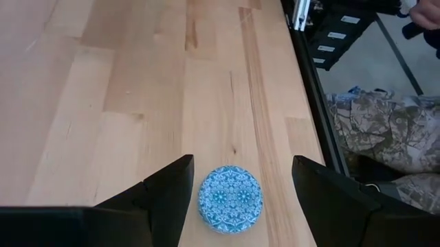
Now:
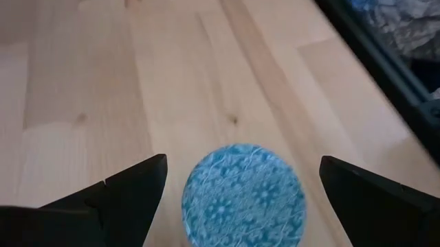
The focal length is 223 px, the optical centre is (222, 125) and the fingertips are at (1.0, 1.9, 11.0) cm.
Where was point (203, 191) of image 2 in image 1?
[213, 185]
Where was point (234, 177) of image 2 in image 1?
[231, 183]
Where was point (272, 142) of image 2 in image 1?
[254, 171]
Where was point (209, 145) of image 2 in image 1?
[215, 160]
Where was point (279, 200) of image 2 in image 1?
[250, 201]
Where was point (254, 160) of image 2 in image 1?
[243, 178]
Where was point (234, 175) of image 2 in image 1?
[231, 182]
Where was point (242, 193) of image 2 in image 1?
[232, 192]
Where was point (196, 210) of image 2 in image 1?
[208, 193]
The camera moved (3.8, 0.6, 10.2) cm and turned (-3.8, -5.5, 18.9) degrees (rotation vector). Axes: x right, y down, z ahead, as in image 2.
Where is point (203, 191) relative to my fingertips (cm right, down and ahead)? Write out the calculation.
Match in image 1: (213, 185)
Lens distortion: small
Without the rotation = (213, 185) rotated by (3.8, 5.5, -18.9) degrees = (251, 166)
Disparity in x = 251 - 203 = 48 px
Pixels from centre = 251 - 222 = 29 px
Depth = (focal length * move right - pixels from centre * move ahead) / disparity = (223 * 3.8 - 29 * 10.2) / 48 = (847.4 - 295.8) / 48 = 551.6 / 48 = 11.5 cm
Right of the camera = (x - centre x) * depth / focal length = (203 - 222) * 11.5 / 223 = -1.0 cm
Down from the camera = (y - centre y) * depth / focal length = (191 - 125) * 11.5 / 223 = 3.4 cm
Offset = (right, down, depth) - fingertips = (-1.0, 3.4, 11.5) - (1.0, 1.9, 11.0) = (-2.0, 1.5, 0.5) cm
Is that point where the fingertips would close? maybe
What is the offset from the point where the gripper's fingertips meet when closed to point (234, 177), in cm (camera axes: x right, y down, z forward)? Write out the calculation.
Match in image 1: (231, 183)
Lens distortion: small
Without the rotation = (231, 183) rotated by (3.8, 5.5, -18.9) degrees = (268, 159)
Disparity in x = 268 - 234 = 34 px
Pixels from centre = 268 - 222 = 46 px
Depth = (focal length * move right - pixels from centre * move ahead) / disparity = (223 * 3.8 - 46 * 10.2) / 34 = (847.4 - 469.2) / 34 = 378.2 / 34 = 11.1 cm
Right of the camera = (x - centre x) * depth / focal length = (234 - 222) * 11.1 / 223 = 0.6 cm
Down from the camera = (y - centre y) * depth / focal length = (177 - 125) * 11.1 / 223 = 2.6 cm
Offset = (right, down, depth) - fingertips = (0.6, 2.6, 11.1) - (1.0, 1.9, 11.0) = (-0.4, 0.7, 0.1) cm
Is that point where the fingertips would close? yes
